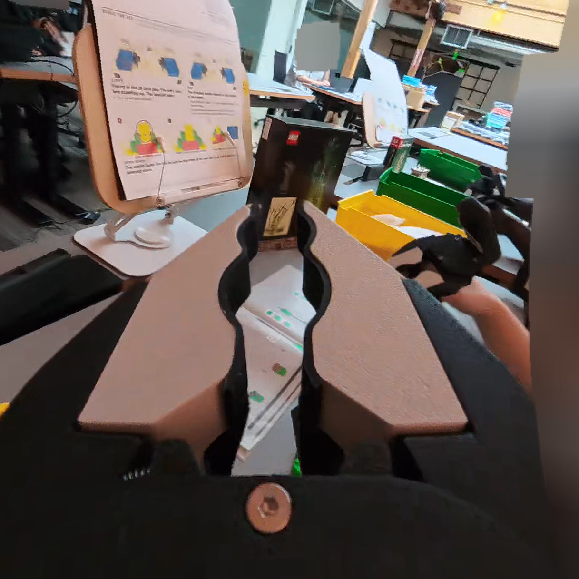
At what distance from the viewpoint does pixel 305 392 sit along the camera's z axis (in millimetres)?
78

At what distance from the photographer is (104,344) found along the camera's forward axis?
0.261 ft

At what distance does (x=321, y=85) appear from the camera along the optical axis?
453.4 cm

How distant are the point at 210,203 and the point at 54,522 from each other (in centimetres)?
90.3

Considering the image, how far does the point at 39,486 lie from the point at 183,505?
23mm

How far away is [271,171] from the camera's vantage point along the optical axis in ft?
2.251

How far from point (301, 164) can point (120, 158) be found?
0.349 meters

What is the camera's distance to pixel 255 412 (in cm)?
46.6

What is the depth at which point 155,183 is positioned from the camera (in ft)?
1.738

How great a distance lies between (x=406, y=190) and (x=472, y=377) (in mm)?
1087

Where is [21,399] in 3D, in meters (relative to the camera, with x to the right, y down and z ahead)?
(-0.048, 0.019, 0.070)

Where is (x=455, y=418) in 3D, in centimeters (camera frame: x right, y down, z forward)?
(2.8, 2.1, 6.9)

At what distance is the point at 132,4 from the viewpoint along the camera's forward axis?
446 mm

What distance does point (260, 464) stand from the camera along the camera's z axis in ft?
1.374

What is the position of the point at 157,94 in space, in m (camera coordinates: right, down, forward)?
(-0.187, -0.278, 0.505)

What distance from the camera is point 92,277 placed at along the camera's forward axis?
0.572 m

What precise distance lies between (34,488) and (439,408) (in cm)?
6.4

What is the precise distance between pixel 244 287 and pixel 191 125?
0.551 m
